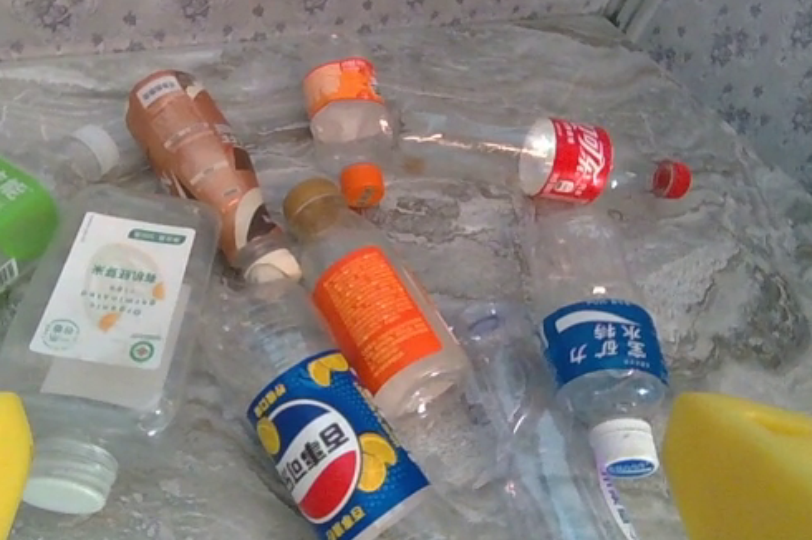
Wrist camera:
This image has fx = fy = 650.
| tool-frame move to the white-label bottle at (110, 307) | left: 11 centimetres, down: 12 centimetres, forward: 19 centimetres |
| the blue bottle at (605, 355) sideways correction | right: 14 centimetres |
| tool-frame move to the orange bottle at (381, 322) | right: 2 centimetres, down: 14 centimetres, forward: 21 centimetres |
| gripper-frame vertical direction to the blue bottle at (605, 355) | down |
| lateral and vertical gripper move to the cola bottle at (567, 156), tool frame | right: 16 centimetres, down: 11 centimetres |
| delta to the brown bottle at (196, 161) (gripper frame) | left: 9 centimetres, down: 9 centimetres, forward: 30 centimetres |
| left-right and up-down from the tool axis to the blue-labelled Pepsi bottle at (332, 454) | left: 0 centimetres, down: 16 centimetres |
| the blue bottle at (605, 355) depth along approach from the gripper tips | 21 centimetres |
